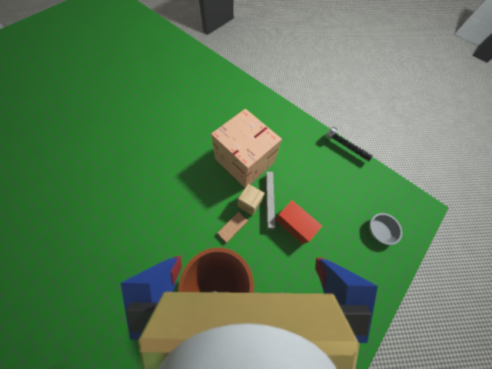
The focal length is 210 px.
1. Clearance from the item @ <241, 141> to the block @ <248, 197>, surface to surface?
0.3 inches
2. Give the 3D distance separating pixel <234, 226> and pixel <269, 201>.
2.9 inches
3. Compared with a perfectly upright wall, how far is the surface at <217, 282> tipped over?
90°
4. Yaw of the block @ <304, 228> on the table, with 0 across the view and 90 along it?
44°
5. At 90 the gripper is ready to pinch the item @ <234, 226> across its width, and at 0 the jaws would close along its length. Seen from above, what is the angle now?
47°
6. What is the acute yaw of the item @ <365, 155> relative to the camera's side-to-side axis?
39°
